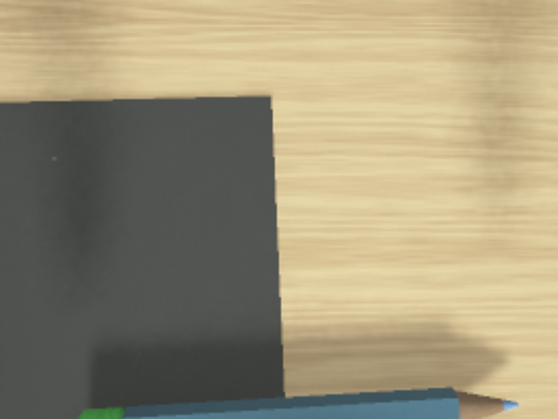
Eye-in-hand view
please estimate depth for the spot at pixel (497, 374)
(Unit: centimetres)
16.7 cm
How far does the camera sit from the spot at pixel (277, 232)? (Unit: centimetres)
17.7 cm
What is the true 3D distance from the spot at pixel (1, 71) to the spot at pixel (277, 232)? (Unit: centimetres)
8.9 cm
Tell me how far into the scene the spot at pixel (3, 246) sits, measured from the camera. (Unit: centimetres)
17.6 cm
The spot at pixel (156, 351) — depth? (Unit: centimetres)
16.8 cm
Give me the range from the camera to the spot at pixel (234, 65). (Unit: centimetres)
19.1 cm
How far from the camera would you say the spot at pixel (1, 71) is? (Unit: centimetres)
19.0 cm
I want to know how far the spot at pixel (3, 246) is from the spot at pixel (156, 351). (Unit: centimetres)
4.9 cm
